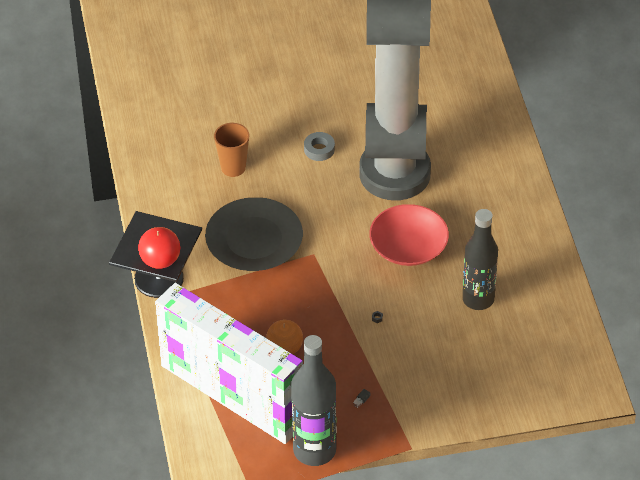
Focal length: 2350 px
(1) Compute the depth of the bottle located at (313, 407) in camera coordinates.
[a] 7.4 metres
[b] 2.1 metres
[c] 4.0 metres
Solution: [c] 4.0 metres
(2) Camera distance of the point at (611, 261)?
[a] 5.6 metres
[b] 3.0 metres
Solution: [a] 5.6 metres
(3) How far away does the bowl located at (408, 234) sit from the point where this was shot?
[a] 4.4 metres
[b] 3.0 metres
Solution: [a] 4.4 metres
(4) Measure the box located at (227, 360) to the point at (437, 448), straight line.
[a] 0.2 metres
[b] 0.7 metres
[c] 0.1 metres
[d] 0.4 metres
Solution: [d] 0.4 metres
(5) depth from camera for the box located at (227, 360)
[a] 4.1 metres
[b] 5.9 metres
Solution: [a] 4.1 metres
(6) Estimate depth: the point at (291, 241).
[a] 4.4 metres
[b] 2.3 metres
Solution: [a] 4.4 metres
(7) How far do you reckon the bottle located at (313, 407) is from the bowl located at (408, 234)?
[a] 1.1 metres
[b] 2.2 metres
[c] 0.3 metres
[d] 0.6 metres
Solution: [d] 0.6 metres
